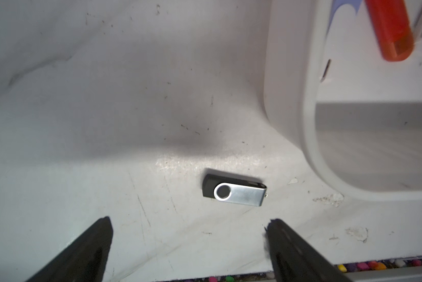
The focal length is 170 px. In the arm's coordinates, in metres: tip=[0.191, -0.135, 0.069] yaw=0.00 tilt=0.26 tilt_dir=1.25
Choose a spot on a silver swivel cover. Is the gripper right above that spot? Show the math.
Silver swivel cover: at (235, 192)
Where the gripper would land: (188, 177)
Offset right in the image ≈ 0.039 m
Offset up in the image ≈ -0.010 m
Image right, in the arm's axes = (cos(yaw), sin(yaw)) = (cos(0.00), sin(0.00)) = (1.000, 0.000)
Image up, in the arm's axes = (-sin(yaw), cos(yaw)) = (0.000, 1.000)
Move = offset right × image right + offset up × image up = 0.039 × (1.000, 0.000) + (-0.010) × (0.000, 1.000) = (0.039, -0.010) m
New position = tip + move = (0.191, -0.135) + (0.039, -0.010) = (0.230, -0.145) m
Distance to move = √(0.039² + (-0.010)²) = 0.040 m
Lined up (within 0.02 m)? 0.040 ≥ 0.02, so no
